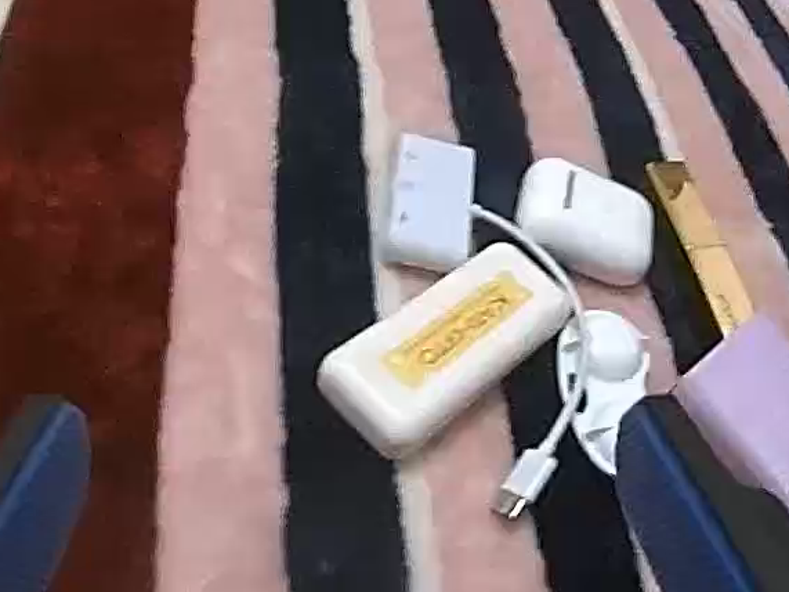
<question>Is there a striped blanket in view?</question>
<answer>yes</answer>
